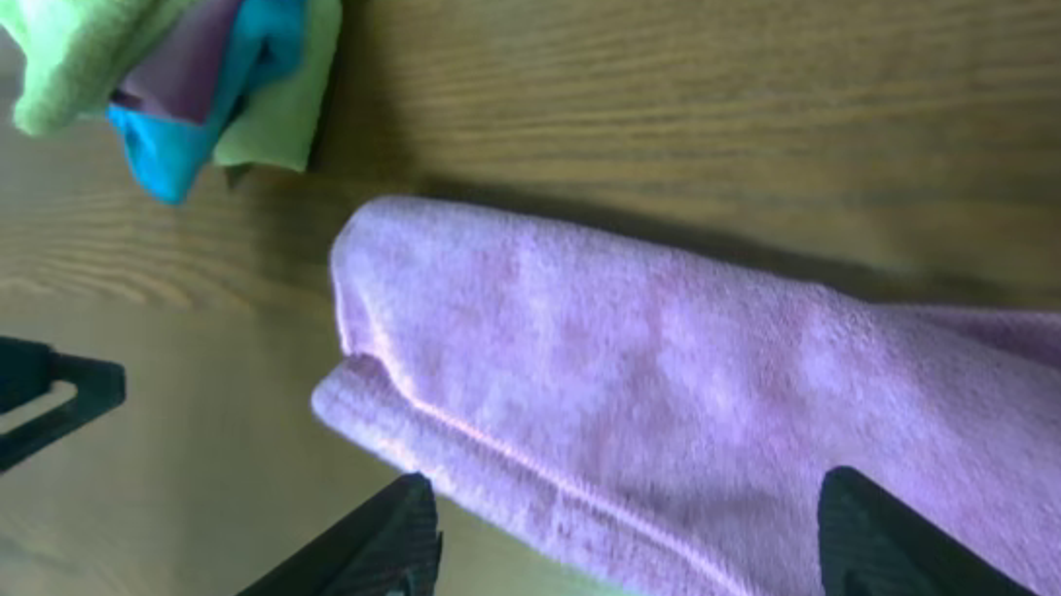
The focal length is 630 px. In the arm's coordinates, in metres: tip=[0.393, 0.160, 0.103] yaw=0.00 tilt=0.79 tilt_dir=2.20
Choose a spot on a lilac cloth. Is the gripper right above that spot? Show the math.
Lilac cloth: pixel (625, 388)
Spot straight below the gripper: (798, 467)
Error right in the picture ≈ -0.054 m
Error up in the picture ≈ 0.023 m
Picture right, in the arm's axes = (cos(yaw), sin(yaw)) = (cos(0.00), sin(0.00)) = (1.000, 0.000)
Picture up, in the arm's axes = (-sin(yaw), cos(yaw)) = (0.000, 1.000)
Move = error right * picture right + error up * picture up = -0.054 * (1.000, 0.000) + 0.023 * (0.000, 1.000) = (-0.054, 0.023) m
New position = tip + move = (0.393, 0.160) + (-0.054, 0.023) = (0.339, 0.183) m
Length of the move = sqrt((-0.054)^2 + 0.023^2) = 0.059 m
Lined up (within 0.02 m)? 0.059 >= 0.02, so no
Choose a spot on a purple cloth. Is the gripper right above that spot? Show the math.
Purple cloth: pixel (166, 88)
Spot straight below the gripper: (798, 467)
Error right in the picture ≈ -0.272 m
Error up in the picture ≈ 0.162 m
Picture right, in the arm's axes = (cos(yaw), sin(yaw)) = (cos(0.00), sin(0.00)) = (1.000, 0.000)
Picture up, in the arm's axes = (-sin(yaw), cos(yaw)) = (0.000, 1.000)
Move = error right * picture right + error up * picture up = -0.272 * (1.000, 0.000) + 0.162 * (0.000, 1.000) = (-0.272, 0.162) m
New position = tip + move = (0.393, 0.160) + (-0.272, 0.162) = (0.121, 0.322) m
Length of the move = sqrt((-0.272)^2 + 0.162^2) = 0.317 m
Lined up (within 0.02 m)? 0.317 >= 0.02, so no
